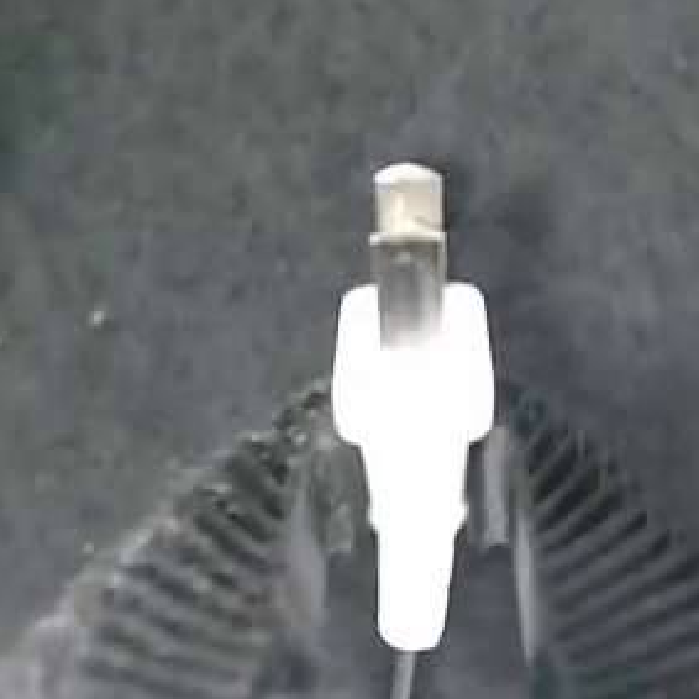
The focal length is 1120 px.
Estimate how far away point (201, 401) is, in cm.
11.6
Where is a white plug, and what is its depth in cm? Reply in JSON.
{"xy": [413, 356], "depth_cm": 10.5}
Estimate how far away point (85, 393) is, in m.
0.115
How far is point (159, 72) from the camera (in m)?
0.106
